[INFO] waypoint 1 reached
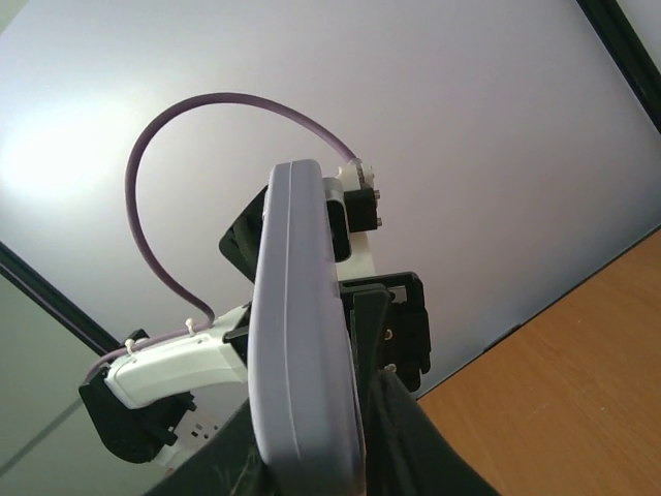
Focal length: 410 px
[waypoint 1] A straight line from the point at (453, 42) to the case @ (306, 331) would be 691 mm long.
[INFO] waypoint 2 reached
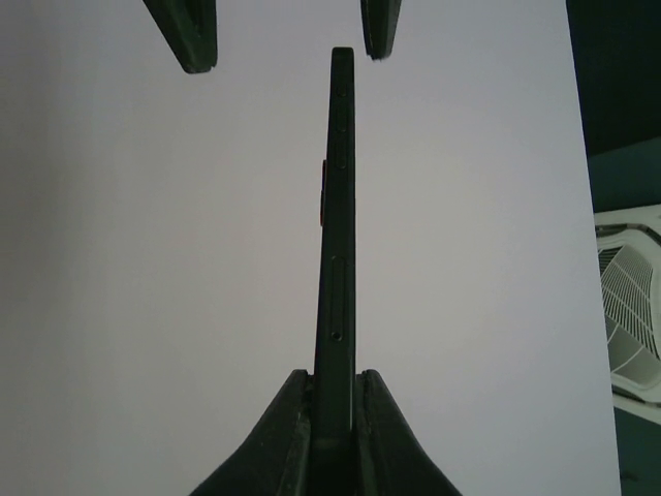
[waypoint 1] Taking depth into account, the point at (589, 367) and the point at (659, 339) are 90 mm apart.
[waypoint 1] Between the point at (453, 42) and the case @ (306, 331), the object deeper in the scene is the point at (453, 42).
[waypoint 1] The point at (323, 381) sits 61 mm from the camera.
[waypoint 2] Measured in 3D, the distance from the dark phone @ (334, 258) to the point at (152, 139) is 484 mm.
